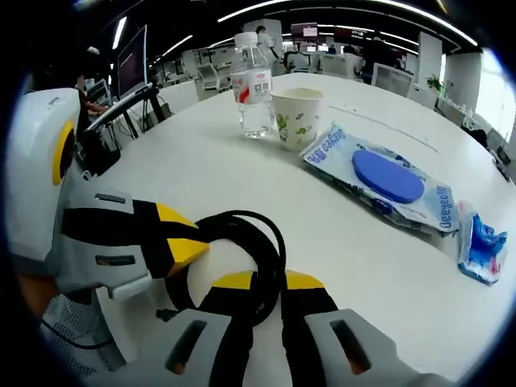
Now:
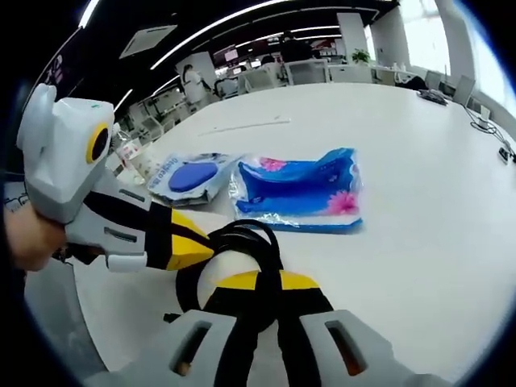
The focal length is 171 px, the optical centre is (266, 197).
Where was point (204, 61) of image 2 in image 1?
[275, 29]
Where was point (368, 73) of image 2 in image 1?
[432, 100]
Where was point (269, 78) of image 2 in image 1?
[346, 68]
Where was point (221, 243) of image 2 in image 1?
moved
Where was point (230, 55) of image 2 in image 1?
[309, 31]
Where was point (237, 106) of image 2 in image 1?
[353, 90]
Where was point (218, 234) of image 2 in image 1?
moved
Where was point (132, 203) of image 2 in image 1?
moved
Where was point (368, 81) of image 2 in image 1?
[430, 108]
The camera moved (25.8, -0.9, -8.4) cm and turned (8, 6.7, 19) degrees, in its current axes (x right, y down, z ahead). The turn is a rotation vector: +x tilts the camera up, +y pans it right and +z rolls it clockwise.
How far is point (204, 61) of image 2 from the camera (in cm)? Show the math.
Match in image 1: (275, 29)
Lens distortion: too large to triangulate
Depth ≈ 375.5 cm
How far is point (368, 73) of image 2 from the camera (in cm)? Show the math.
Match in image 1: (432, 100)
Lens distortion: too large to triangulate
Depth ≈ 327.8 cm
